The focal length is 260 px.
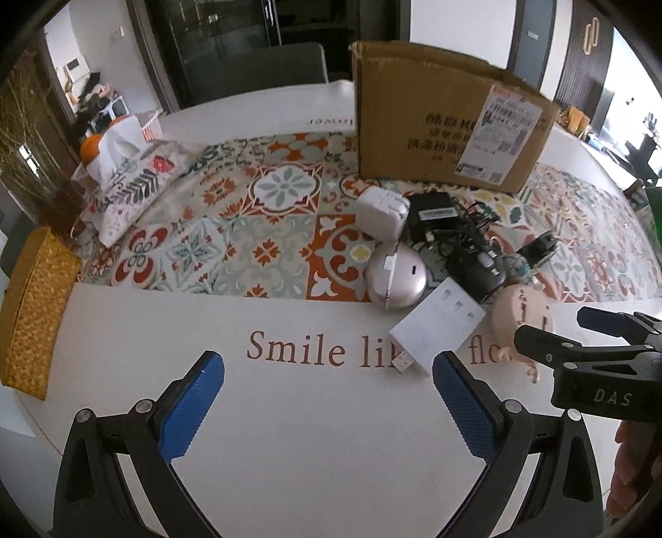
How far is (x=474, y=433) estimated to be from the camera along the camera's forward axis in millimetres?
67

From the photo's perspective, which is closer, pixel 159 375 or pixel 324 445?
pixel 324 445

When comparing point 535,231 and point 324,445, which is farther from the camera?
point 535,231

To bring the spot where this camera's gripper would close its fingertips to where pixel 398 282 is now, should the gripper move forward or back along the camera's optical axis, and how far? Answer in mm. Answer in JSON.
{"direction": "forward", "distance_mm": 61}

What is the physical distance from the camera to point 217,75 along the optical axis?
0.53 m

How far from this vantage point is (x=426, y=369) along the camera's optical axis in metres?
0.17

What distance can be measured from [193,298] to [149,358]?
8.0 centimetres

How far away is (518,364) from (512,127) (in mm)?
252

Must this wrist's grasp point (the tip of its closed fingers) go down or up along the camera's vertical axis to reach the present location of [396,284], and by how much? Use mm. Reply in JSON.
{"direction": "up", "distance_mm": 33}

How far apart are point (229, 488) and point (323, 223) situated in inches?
10.61

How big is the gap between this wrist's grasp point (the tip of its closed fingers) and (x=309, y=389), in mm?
74

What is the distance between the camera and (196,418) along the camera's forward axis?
0.08 meters

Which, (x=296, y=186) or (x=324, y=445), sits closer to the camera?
(x=324, y=445)

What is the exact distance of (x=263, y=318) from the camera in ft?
0.71

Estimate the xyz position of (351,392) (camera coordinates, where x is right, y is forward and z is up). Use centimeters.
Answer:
(1.8, 18.1, -8.5)

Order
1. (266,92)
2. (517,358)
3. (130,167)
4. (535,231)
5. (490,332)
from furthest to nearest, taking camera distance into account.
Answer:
(266,92) → (130,167) → (535,231) → (490,332) → (517,358)

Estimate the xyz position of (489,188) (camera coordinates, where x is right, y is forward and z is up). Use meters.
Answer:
(0.218, 0.277, 0.125)

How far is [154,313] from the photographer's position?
0.22m

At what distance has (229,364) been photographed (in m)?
0.20

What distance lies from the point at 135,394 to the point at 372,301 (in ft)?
0.82

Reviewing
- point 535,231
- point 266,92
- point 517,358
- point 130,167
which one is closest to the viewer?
point 517,358

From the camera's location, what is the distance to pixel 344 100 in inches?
17.12

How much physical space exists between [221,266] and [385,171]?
8.38 inches

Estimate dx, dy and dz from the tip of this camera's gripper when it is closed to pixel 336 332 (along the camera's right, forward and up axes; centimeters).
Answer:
(0.7, 7.5, -0.7)

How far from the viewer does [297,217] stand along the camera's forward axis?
0.883 feet

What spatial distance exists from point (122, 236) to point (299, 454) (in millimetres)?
378

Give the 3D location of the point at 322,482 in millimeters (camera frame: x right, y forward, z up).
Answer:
(-4, 148, -152)
